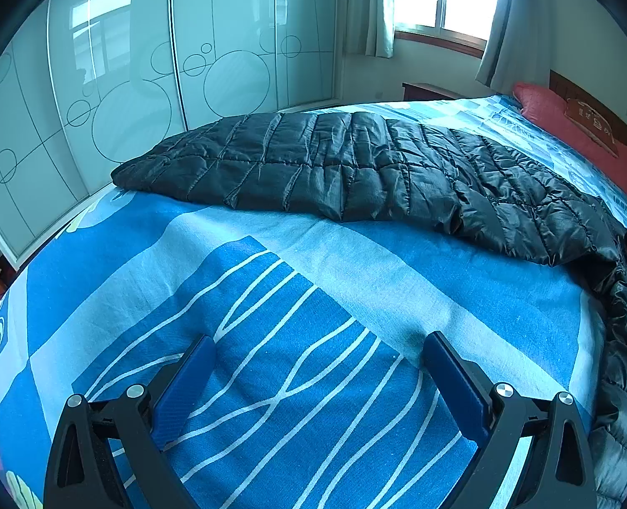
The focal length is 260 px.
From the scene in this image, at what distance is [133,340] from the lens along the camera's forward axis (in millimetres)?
97

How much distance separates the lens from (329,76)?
1.835 metres

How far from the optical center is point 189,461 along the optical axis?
0.063 m

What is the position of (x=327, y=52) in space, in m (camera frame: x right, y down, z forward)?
(0.109, -1.708, 1.660)

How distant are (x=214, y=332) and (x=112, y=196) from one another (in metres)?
0.176

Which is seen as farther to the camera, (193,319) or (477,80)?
(477,80)

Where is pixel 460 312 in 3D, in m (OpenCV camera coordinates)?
(0.067, 0.026, 0.102)

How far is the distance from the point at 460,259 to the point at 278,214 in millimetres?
107

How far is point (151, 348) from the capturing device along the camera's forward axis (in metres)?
0.096

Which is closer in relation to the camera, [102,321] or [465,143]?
[102,321]

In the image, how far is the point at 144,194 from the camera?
0.553ft

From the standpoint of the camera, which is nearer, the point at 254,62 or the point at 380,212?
the point at 380,212

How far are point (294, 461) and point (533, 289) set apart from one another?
5.97 inches

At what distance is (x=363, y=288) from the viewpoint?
113 mm

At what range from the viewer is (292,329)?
10.2 centimetres

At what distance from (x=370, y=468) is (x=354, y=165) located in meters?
0.170

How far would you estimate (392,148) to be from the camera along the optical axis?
18.8cm
